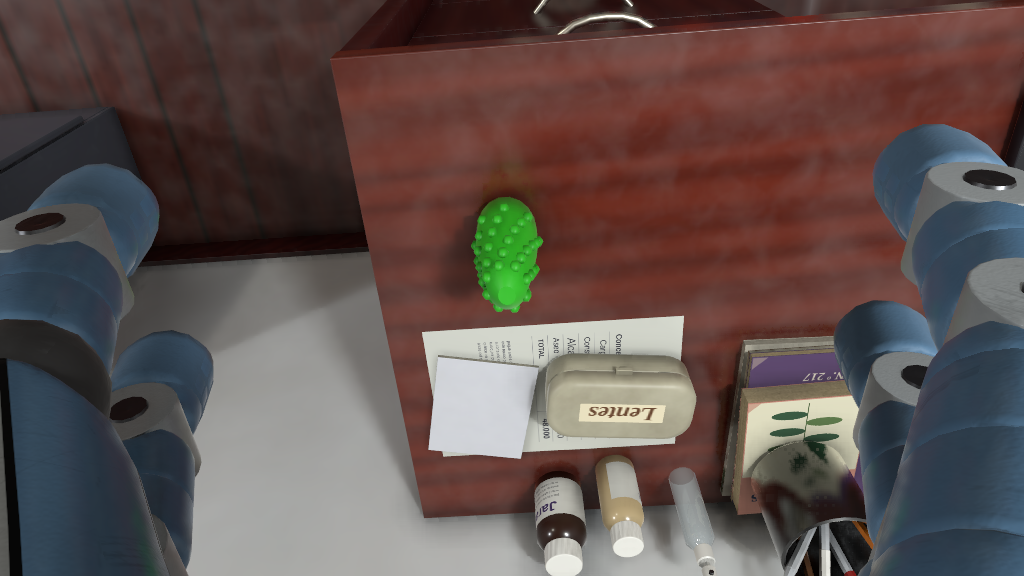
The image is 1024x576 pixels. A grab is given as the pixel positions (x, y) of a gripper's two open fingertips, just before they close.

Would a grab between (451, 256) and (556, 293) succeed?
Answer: Yes

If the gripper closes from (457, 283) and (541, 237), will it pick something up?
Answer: Yes

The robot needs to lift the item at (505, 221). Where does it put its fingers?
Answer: [[467, 265], [548, 264]]

